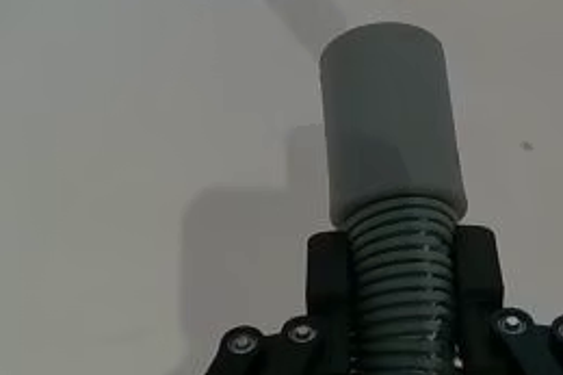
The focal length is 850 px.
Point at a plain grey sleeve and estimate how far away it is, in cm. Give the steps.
Position in the image: (390, 115)
Endpoints: (326, 127), (451, 116)
Size in the image = √((451 - 326)² + (127 - 116)²) = 125 px
Actual size ≈ 2.6 cm
Depth = focal length · actual size / size in the image = 850 · 2.6 / 125 = 17.7 cm
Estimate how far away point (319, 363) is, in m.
0.146
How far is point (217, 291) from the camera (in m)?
0.289
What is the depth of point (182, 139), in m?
0.313
